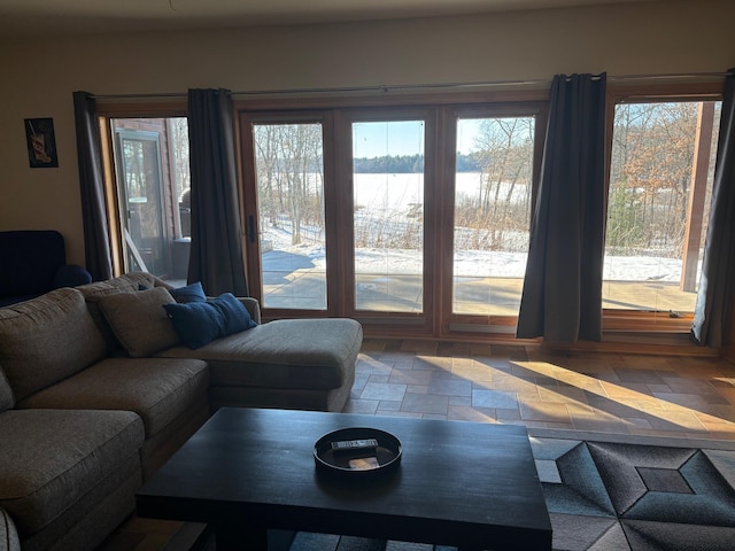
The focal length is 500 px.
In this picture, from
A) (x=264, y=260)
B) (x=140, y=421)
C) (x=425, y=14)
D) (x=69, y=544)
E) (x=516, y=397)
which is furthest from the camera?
(x=264, y=260)

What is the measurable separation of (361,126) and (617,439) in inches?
116

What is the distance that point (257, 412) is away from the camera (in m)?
2.08

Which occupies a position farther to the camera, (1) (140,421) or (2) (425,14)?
(2) (425,14)

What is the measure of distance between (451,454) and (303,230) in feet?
9.85

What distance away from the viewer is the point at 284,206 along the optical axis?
441 cm

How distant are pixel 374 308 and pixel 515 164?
5.55ft

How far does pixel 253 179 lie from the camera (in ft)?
14.4

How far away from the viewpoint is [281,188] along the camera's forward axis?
14.4ft

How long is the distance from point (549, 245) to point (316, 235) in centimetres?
194

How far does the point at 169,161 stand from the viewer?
519cm

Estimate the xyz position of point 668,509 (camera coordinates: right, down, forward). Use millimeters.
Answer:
(1262, 978, 2104)

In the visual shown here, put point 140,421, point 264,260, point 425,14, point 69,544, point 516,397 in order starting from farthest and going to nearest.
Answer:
point 264,260
point 425,14
point 516,397
point 140,421
point 69,544

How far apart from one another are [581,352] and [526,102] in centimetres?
205

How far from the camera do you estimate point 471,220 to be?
4188 mm

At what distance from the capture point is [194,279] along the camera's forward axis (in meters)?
4.32

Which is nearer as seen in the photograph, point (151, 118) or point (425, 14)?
point (425, 14)

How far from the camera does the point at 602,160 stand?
3715 millimetres

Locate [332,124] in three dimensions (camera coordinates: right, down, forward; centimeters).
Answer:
(-29, -127, 422)

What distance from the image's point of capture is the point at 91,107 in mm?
4312

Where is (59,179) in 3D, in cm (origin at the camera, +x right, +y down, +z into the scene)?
(-276, -86, 450)

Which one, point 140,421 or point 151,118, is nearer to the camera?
point 140,421

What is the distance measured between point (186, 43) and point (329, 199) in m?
1.75
